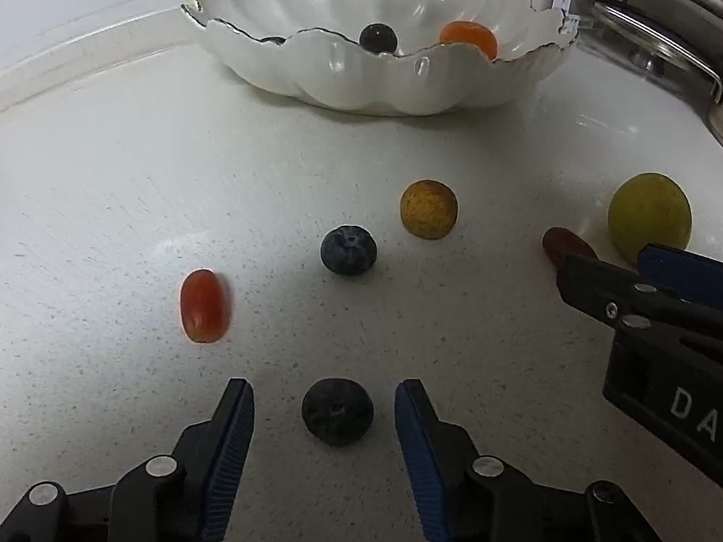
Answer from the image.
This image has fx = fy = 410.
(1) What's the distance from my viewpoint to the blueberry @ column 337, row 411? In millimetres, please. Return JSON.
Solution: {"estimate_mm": 123}
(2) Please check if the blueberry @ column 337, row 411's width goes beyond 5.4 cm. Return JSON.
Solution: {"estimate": false}
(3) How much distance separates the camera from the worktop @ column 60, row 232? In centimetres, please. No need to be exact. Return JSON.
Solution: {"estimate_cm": 19}
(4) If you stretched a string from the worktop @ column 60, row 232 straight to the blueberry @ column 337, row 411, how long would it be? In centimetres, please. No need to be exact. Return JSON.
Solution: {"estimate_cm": 18}
